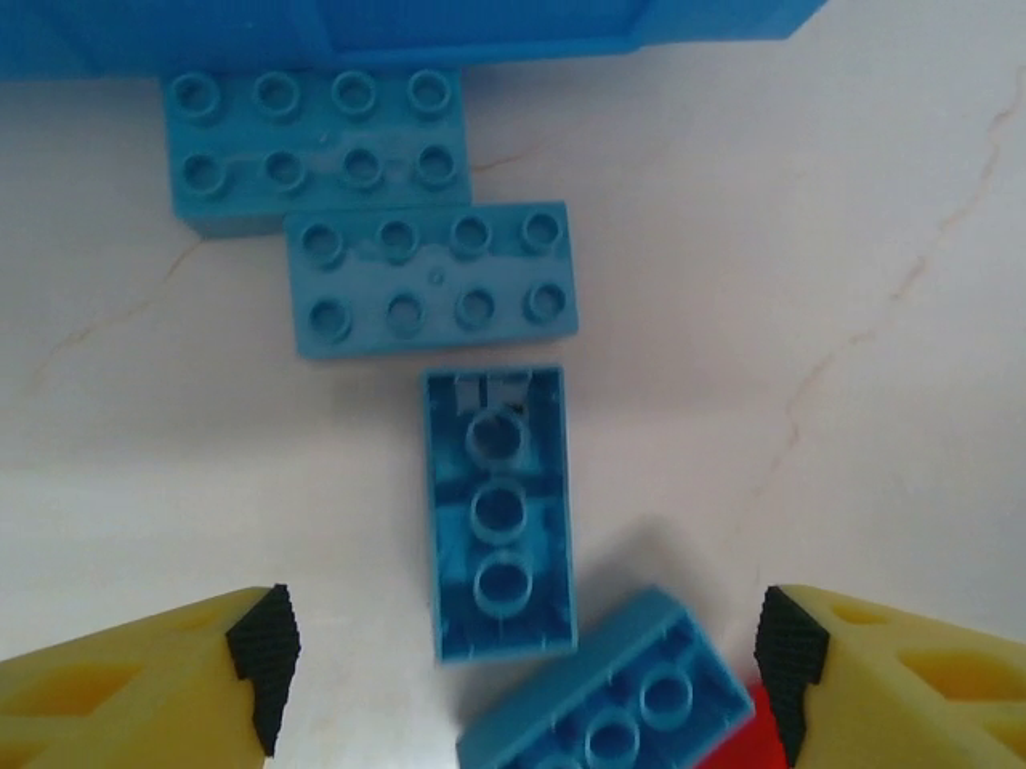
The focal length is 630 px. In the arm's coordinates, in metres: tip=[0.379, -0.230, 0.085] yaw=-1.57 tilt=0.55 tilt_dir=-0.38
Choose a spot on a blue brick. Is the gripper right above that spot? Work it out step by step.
Blue brick: at (492, 423)
Where the gripper would land: (478, 554)
Gap right in the picture ≈ 0.004 m
Gap up in the picture ≈ 0.029 m
Picture right, in the arm's axes = (cos(yaw), sin(yaw)) = (cos(-1.57), sin(-1.57)) = (0.001, -1.000)
Picture up, in the arm's axes = (-sin(yaw), cos(yaw)) = (1.000, 0.001)
Move = gap right × picture right + gap up × picture up = 0.004 × (0.001, -1.000) + 0.029 × (1.000, 0.001) = (0.029, -0.004) m
New position = tip + move = (0.379, -0.230) + (0.029, -0.004) = (0.408, -0.234) m
Distance to move = √(0.029² + (-0.004)²) = 0.029 m
Lined up (within 0.02 m)? 0.029 ≥ 0.02, so no
